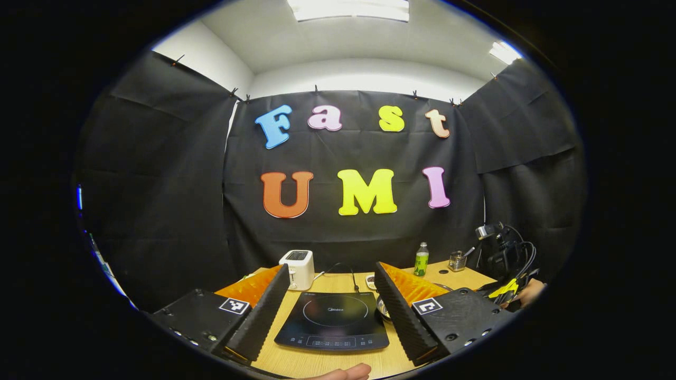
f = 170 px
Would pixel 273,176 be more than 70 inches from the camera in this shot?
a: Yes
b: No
b
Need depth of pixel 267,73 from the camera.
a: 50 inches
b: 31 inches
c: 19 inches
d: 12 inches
a
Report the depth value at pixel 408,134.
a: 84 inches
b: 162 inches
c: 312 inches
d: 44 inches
d
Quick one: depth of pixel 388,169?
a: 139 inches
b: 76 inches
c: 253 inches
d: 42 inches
d
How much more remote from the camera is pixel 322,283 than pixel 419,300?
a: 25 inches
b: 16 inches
a
